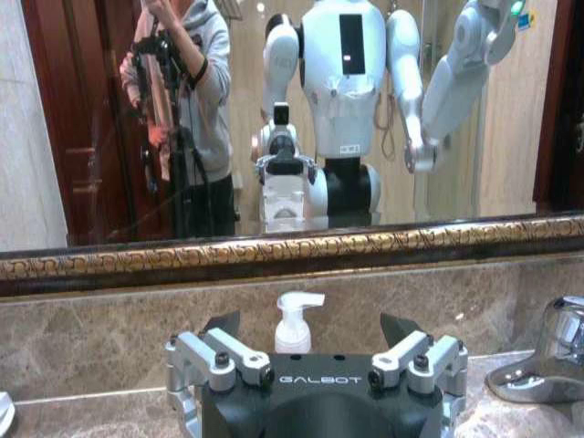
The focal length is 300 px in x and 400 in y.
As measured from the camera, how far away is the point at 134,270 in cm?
29.0

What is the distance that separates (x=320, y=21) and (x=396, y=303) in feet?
1.551

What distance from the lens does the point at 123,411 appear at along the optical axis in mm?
321

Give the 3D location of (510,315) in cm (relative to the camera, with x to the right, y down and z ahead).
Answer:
(22.7, 7.6, 31.3)

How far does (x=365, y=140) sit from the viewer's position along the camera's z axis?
0.654 meters

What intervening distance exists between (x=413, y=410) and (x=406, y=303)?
0.226 meters

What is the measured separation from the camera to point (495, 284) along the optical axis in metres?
0.306

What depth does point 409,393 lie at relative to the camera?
0.341 ft

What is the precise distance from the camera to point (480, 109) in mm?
1810

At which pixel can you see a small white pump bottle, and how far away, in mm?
(294, 322), 240 mm

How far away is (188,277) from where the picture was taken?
297 millimetres

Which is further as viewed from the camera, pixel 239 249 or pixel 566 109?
pixel 566 109

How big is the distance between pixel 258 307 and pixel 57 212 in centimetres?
92.8

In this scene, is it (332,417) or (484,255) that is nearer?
(332,417)

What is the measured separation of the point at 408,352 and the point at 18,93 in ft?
3.571

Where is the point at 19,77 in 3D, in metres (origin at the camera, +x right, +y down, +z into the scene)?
(-0.746, -0.289, 0.813)

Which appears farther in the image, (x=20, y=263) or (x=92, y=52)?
(x=92, y=52)

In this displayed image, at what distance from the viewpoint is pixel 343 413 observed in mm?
93
